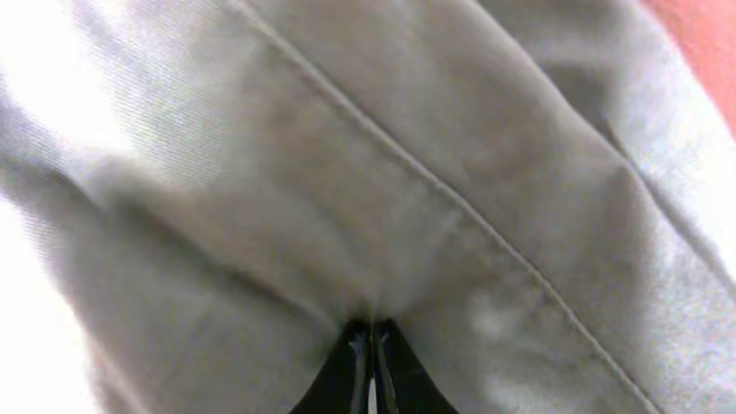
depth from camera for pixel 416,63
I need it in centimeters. 9.7cm
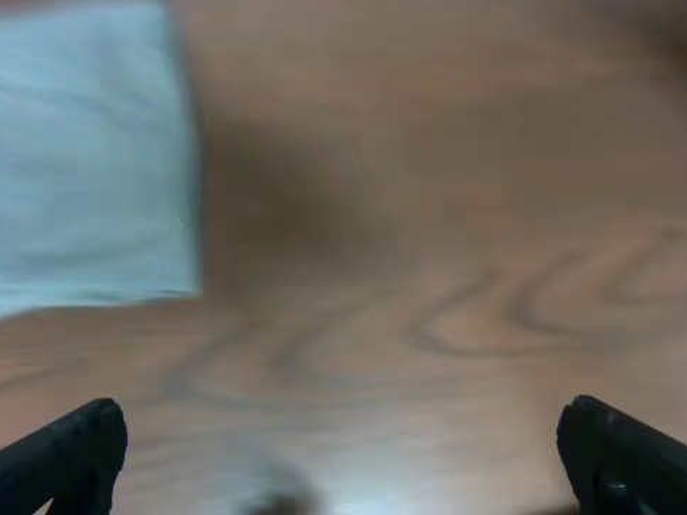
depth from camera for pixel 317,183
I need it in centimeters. 42.9cm
